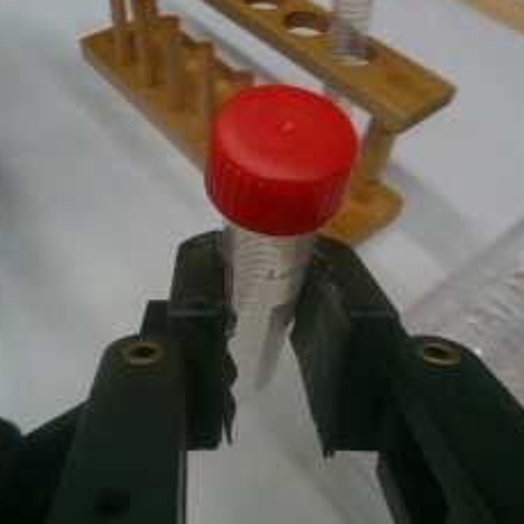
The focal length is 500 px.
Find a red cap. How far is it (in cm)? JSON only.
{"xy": [282, 131], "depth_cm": 6.5}
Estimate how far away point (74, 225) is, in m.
0.272
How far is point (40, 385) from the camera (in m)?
0.217
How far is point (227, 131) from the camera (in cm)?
6.6
